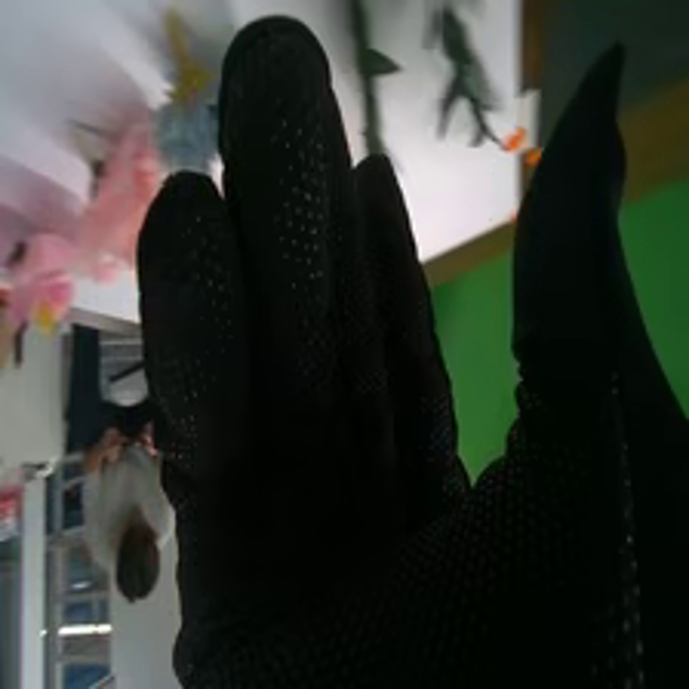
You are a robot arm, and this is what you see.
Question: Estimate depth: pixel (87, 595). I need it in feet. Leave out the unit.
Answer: 12.1

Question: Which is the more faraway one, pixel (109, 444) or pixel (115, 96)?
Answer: pixel (109, 444)

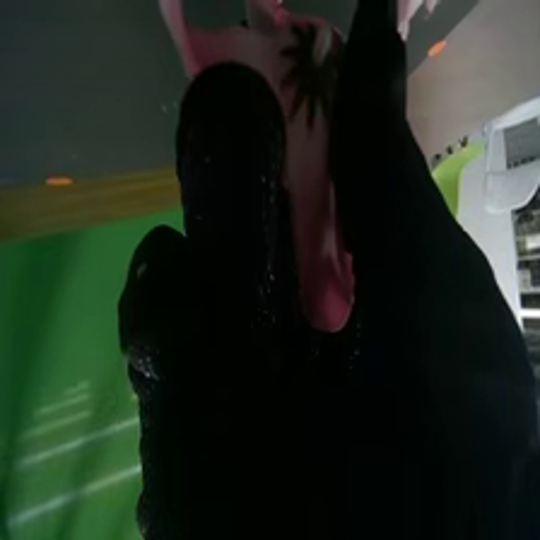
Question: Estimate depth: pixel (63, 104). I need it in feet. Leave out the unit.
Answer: 0.6

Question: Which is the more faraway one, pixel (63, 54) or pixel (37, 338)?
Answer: pixel (37, 338)

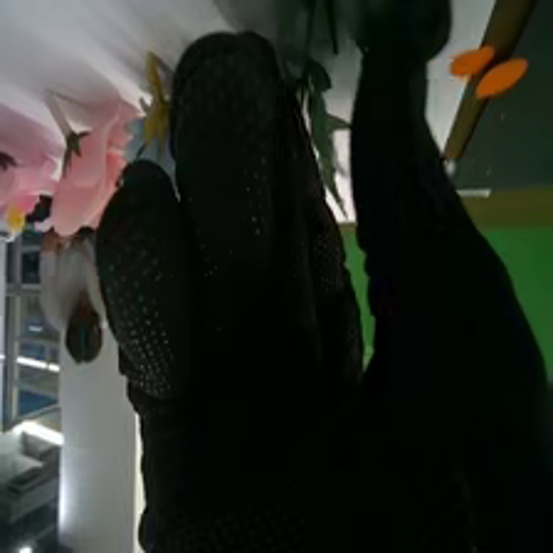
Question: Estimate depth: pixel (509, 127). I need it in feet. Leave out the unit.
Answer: 0.4

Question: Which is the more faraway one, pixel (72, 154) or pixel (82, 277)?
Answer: pixel (82, 277)

